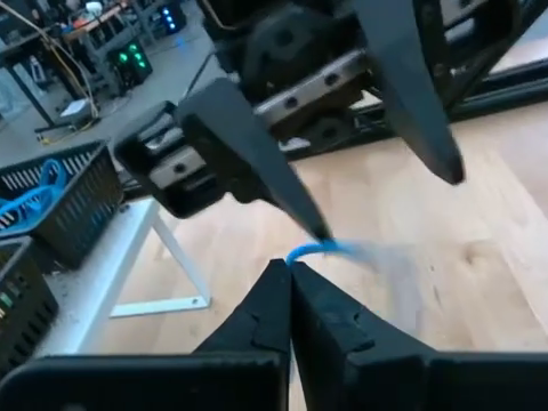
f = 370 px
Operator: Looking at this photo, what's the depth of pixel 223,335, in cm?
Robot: 6.3 centimetres
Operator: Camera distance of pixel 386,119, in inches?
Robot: 19.9 inches
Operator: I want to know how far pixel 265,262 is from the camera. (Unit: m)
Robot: 0.402 metres
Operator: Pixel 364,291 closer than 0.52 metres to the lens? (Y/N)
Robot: Y
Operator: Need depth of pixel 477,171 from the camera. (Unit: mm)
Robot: 405 millimetres
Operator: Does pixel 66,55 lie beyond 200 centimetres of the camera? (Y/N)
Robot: Y
